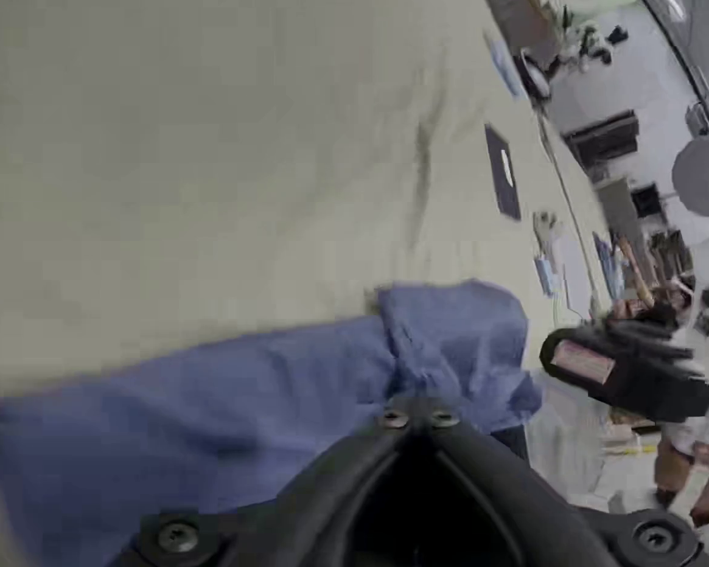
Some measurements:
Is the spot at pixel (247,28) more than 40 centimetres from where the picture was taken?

No

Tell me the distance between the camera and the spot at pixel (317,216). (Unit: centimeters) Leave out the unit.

25.9

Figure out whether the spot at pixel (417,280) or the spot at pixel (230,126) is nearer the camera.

spot at pixel (230,126)

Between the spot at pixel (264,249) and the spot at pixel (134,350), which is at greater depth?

spot at pixel (264,249)

